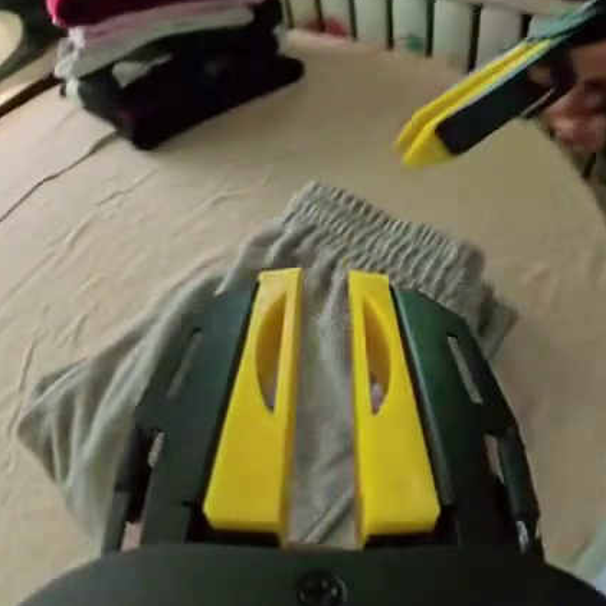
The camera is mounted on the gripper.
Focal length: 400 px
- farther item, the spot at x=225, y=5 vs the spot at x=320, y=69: The spot at x=320, y=69
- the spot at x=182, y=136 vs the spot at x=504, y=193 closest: The spot at x=504, y=193
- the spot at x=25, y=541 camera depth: 25.8cm
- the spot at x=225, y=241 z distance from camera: 41.7cm
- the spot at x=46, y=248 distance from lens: 45.9cm
